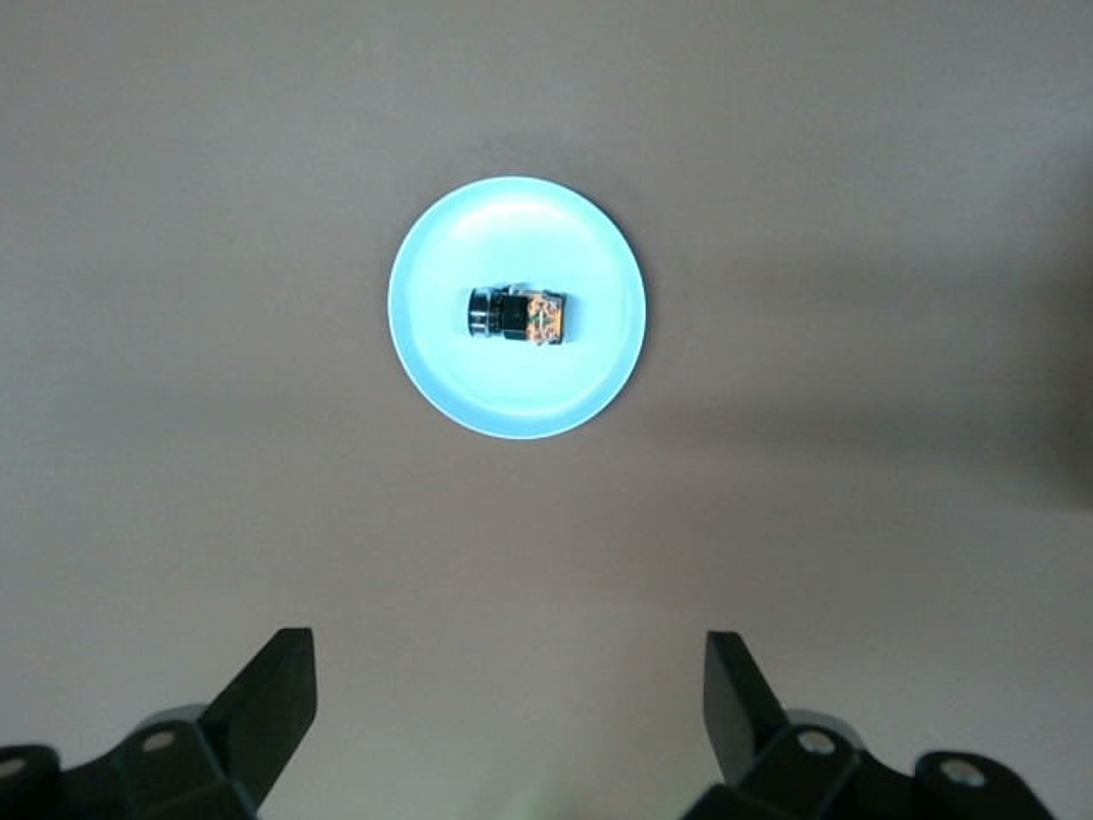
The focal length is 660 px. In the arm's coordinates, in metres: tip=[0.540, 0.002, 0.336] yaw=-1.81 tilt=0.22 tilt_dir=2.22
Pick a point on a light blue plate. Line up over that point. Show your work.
Light blue plate: at (506, 229)
Where the gripper would land: (602, 384)
Error right in the picture ≈ -0.067 m
Error up in the picture ≈ 0.110 m
Picture right, in the arm's axes = (cos(yaw), sin(yaw)) = (cos(-1.81), sin(-1.81)) = (-0.237, -0.972)
Picture up, in the arm's axes = (-sin(yaw), cos(yaw)) = (0.972, -0.237)
Move = error right × picture right + error up × picture up = -0.067 × (-0.237, -0.972) + 0.110 × (0.972, -0.237) = (0.123, 0.039) m
Goal = tip + move = (0.540, 0.002) + (0.123, 0.039) = (0.663, 0.041) m
Distance to move = √(0.123² + 0.039²) = 0.129 m
Already lined up (within 0.02 m)? 0.129 ≥ 0.02, so no
